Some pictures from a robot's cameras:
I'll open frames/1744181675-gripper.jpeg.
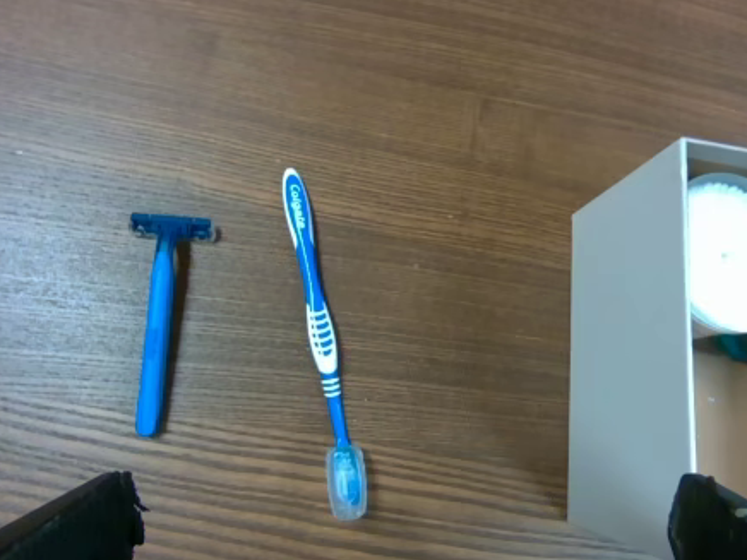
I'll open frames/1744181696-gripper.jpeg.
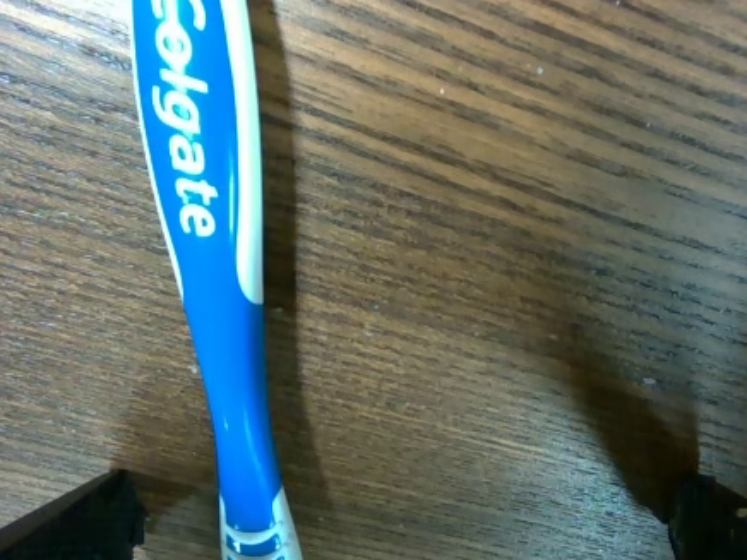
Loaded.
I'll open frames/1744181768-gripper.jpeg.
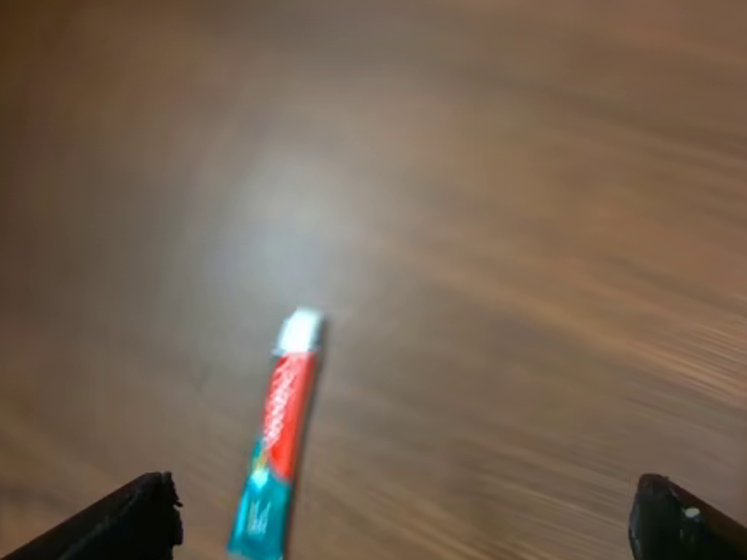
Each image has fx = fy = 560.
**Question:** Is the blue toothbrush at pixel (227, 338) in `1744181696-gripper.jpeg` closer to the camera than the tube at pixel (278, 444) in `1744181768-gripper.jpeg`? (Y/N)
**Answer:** Y

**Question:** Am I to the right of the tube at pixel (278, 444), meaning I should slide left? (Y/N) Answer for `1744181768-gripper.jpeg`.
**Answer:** Y

